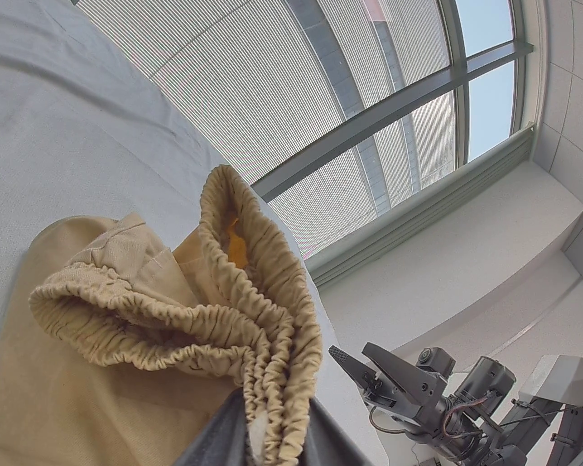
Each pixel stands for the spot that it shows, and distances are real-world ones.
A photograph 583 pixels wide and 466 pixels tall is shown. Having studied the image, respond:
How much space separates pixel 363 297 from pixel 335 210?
76.0cm

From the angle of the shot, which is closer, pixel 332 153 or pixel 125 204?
pixel 125 204

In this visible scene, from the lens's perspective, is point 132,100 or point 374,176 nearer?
point 132,100

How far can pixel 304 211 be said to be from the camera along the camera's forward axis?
161.0 cm

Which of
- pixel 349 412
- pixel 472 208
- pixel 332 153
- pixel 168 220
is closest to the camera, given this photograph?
pixel 168 220

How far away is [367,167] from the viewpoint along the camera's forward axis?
156.6cm

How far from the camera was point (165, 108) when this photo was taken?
718 millimetres

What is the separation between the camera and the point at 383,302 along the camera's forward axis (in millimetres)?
1801

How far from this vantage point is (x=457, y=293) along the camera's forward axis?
1653 millimetres

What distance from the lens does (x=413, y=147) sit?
160.9cm

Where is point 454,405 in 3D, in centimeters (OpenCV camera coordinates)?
(18.4, 17.8, 18.6)

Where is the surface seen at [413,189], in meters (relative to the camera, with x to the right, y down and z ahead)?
(1.019, -0.385, 1.883)

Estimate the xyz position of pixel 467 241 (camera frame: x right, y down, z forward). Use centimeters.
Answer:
(152.3, 3.0, 180.0)

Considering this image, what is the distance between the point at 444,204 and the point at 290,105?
1.53 meters

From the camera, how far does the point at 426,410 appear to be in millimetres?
158

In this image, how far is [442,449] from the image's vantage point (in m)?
0.17

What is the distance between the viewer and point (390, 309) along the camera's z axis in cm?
175.7

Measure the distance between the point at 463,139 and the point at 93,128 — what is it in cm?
238.5

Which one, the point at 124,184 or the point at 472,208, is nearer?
the point at 124,184

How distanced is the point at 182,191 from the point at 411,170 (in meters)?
1.77

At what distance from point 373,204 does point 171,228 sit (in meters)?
1.69

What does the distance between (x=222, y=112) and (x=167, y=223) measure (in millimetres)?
949

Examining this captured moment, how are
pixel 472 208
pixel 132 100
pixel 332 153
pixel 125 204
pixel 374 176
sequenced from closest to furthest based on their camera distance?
1. pixel 125 204
2. pixel 132 100
3. pixel 332 153
4. pixel 374 176
5. pixel 472 208
